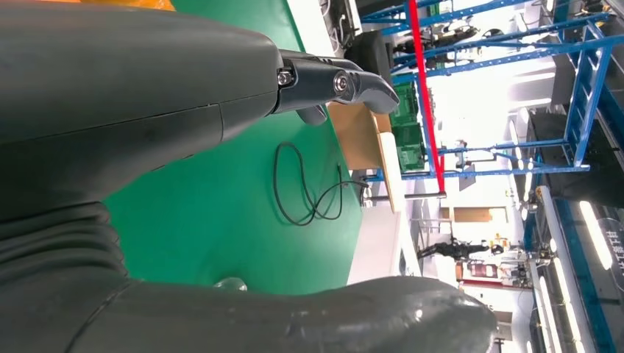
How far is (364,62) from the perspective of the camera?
3.299 ft
